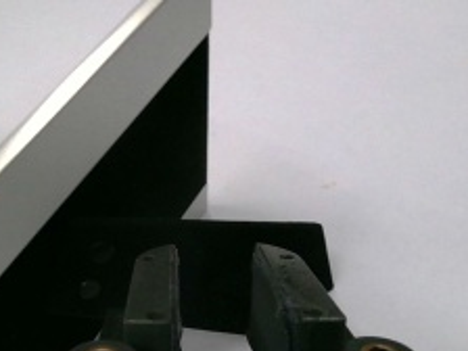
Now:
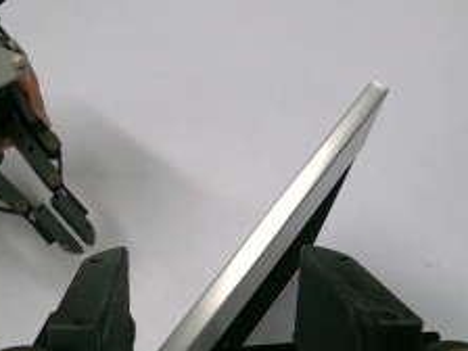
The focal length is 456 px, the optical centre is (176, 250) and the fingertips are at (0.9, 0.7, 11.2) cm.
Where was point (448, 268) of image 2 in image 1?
[344, 186]
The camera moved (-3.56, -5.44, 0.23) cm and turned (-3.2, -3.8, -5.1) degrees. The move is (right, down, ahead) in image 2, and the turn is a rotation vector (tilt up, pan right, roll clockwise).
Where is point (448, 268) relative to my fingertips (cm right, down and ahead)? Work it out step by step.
In image 1: (344, 186)
Lens distortion: small
With the camera's turn undone = (344, 186) rotated by (3.2, 3.8, 5.1) degrees = (387, 175)
Shift in y = 175 − 268 = -93 px
Pixels from centre = 175 − 250 = -75 px
Depth = (focal length × move down − pixels from centre × move ahead) ÷ shift = (456 × (-5.44) − (-75) × 0.23) ÷ (-93) = (-2480.64 − (-17.25)) ÷ (-93) = -2463.39 ÷ (-93) = 26.5 cm
Right of the camera = (x − centre x) × depth ÷ focal length = (448 − 176) × 26.5 ÷ 456 = 15.8 cm
Down from the camera = (y − centre y) × depth ÷ focal length = (268 − 250) × 26.5 ÷ 456 = 1.0 cm
From the fingertips = (right, down, depth) − fingertips = (15.8, 1.0, 26.5) − (0.9, 0.7, 11.2) = (14.9, 0.3, 15.3) cm
Would closing now pinch that exact spot? no
